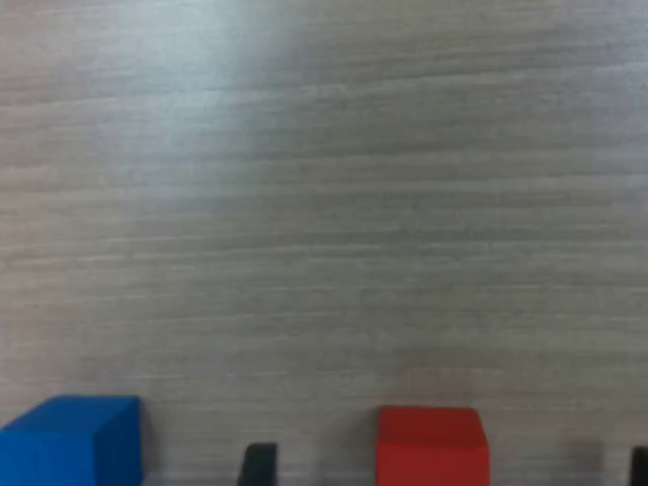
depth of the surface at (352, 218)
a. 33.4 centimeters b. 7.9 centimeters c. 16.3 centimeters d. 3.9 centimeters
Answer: c
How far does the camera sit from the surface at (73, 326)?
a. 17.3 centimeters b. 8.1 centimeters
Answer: a
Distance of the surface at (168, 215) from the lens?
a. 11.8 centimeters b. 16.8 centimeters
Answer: b
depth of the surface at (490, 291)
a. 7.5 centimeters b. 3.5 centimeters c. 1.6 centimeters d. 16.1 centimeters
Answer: d
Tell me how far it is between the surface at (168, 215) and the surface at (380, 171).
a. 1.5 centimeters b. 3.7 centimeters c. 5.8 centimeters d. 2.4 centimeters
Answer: c
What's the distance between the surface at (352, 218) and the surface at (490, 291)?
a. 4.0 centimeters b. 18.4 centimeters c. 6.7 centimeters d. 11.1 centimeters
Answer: a
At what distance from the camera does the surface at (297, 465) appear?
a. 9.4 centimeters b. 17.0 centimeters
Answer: b
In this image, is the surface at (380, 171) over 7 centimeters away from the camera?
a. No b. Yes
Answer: b
